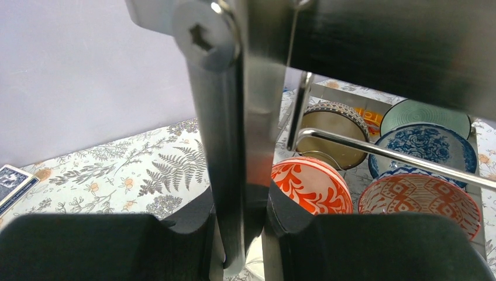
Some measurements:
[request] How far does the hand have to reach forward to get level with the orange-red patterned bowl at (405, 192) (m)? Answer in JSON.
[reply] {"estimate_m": 0.048}
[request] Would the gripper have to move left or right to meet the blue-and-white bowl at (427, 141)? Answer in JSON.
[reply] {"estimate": "right"}
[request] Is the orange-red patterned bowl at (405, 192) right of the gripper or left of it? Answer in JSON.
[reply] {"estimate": "right"}
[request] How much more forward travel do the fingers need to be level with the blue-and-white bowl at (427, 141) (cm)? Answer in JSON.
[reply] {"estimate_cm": 12.5}
